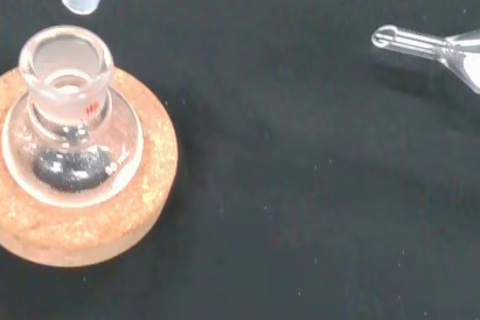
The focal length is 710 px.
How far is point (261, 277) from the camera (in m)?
0.300
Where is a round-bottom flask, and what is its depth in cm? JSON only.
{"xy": [71, 132], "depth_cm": 23.8}
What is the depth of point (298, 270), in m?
0.305
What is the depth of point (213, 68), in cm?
33.3
